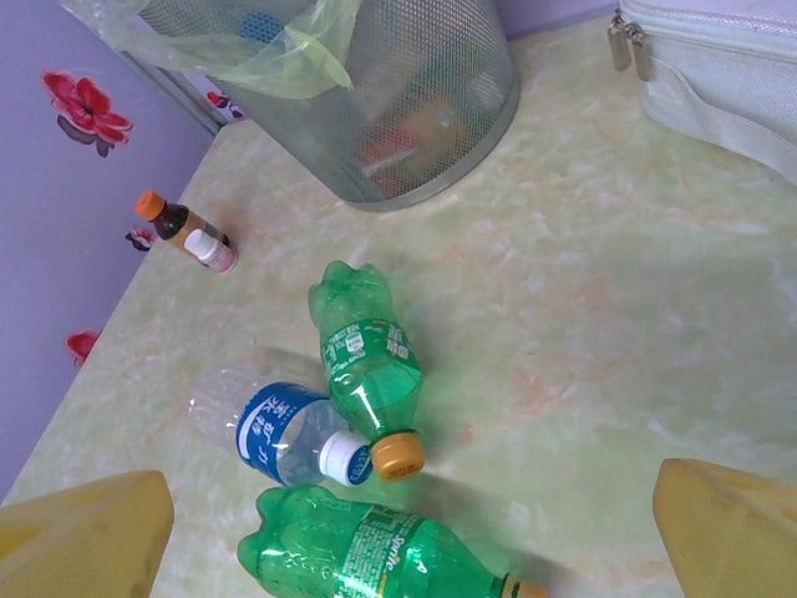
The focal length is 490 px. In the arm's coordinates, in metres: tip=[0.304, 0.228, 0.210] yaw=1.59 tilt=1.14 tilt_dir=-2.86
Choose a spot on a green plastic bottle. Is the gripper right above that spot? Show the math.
Green plastic bottle: at (375, 376)
Where the gripper would land: (616, 583)
Error right in the image ~ -0.100 m
Error up in the image ~ 0.112 m
Image right, in the arm's axes = (cos(yaw), sin(yaw)) = (cos(1.59), sin(1.59)) = (-0.019, 1.000)
Image up, in the arm's axes = (-sin(yaw), cos(yaw)) = (-1.000, -0.019)
Move = error right * image right + error up * image up = -0.100 * (-0.019, 1.000) + 0.112 * (-1.000, -0.019) = (-0.110, -0.102) m
Goal = tip + move = (0.304, 0.228) + (-0.110, -0.102) = (0.194, 0.126) m
Distance to move = sqrt((-0.110)**2 + (-0.102)**2) = 0.150 m
Lined up (within 0.02 m)? 0.150 >= 0.02, so no
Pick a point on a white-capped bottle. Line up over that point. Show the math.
White-capped bottle: at (283, 426)
Where the gripper would land: (616, 583)
Error right in the image ~ -0.161 m
Error up in the image ~ 0.090 m
Image right, in the arm's axes = (cos(yaw), sin(yaw)) = (cos(1.59), sin(1.59)) = (-0.019, 1.000)
Image up, in the arm's axes = (-sin(yaw), cos(yaw)) = (-1.000, -0.019)
Move = error right * image right + error up * image up = -0.161 * (-0.019, 1.000) + 0.090 * (-1.000, -0.019) = (-0.087, -0.163) m
Goal = tip + move = (0.304, 0.228) + (-0.087, -0.163) = (0.217, 0.065) m
Distance to move = sqrt((-0.087)**2 + (-0.163)**2) = 0.185 m
Already lined up (within 0.02 m)? 0.185 >= 0.02, so no
